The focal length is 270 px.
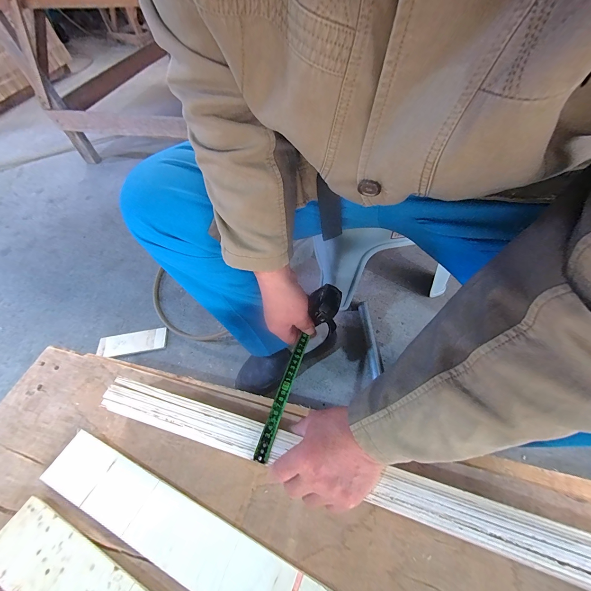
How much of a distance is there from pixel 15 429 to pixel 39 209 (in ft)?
3.423

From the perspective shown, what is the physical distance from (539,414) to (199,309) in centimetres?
75.1

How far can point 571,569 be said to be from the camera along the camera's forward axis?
279 mm

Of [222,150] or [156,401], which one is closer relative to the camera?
[222,150]

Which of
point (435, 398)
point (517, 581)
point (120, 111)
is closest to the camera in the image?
point (435, 398)

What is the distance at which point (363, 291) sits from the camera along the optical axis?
773mm

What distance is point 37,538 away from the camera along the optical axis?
0.353 metres

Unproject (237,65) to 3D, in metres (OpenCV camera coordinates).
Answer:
(-0.040, -0.159, 0.186)

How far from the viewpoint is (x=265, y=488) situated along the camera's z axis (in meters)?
0.383

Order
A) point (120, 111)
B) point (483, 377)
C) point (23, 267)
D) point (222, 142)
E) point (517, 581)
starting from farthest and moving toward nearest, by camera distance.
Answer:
point (120, 111), point (23, 267), point (517, 581), point (222, 142), point (483, 377)

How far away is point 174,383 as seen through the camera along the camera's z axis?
48.0cm

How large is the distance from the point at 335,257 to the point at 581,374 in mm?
465

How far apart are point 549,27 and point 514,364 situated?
0.194 metres

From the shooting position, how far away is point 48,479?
0.389m

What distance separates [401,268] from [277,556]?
718 millimetres

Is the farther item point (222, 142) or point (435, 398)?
point (222, 142)

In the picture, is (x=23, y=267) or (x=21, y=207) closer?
(x=23, y=267)

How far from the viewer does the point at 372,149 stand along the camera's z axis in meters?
0.211

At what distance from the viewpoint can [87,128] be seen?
3.588 feet

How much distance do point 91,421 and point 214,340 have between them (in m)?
0.311

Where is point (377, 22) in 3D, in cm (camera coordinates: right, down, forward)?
(4.7, -15.8, 15.5)

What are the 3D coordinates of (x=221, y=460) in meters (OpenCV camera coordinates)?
(-0.113, 0.252, 0.410)

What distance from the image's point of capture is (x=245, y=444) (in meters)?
0.353
